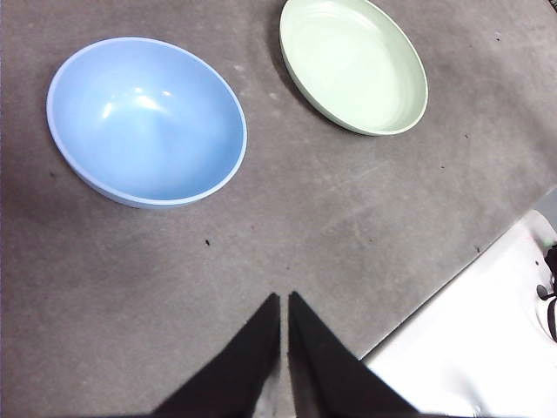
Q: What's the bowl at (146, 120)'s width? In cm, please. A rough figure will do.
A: 14 cm
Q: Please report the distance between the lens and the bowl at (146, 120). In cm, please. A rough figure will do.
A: 33 cm
